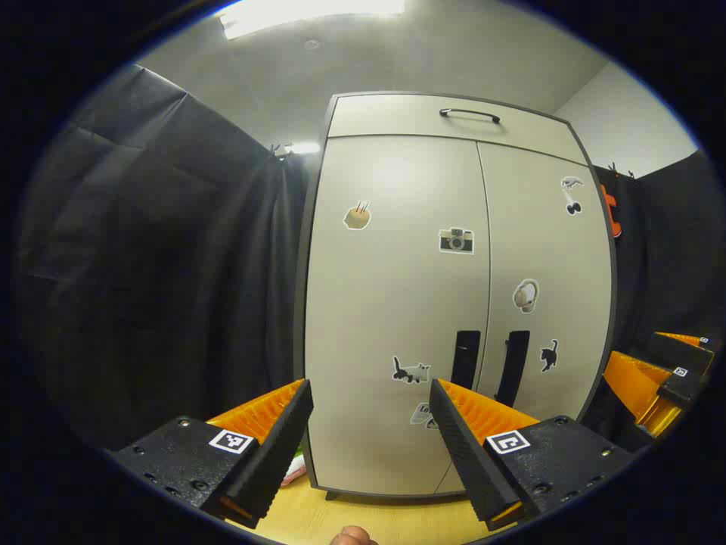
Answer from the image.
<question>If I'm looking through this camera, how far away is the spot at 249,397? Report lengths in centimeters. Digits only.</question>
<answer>73.7</answer>
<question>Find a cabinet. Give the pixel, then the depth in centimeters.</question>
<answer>456,303, 29.4 centimeters</answer>
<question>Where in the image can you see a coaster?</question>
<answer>Not in this picture</answer>
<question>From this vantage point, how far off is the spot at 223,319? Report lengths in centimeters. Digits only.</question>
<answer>71.0</answer>
